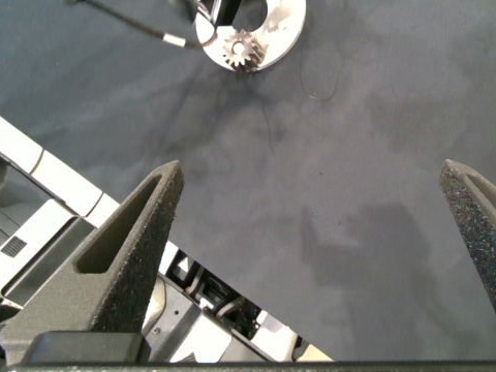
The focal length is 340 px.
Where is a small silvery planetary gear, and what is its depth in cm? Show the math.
Location: (242, 48)
Edges: (229, 65), (256, 39)
Apparent size = √((256 − 229)² + (65 − 39)²) = 37 px
Physical size ≈ 4.2 cm
Distance = focal length × physical size / apparent size = 340 × 4.2 / 37 = 38.6 cm
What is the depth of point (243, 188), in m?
0.397
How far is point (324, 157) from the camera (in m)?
0.372
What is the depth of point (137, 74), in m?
0.445
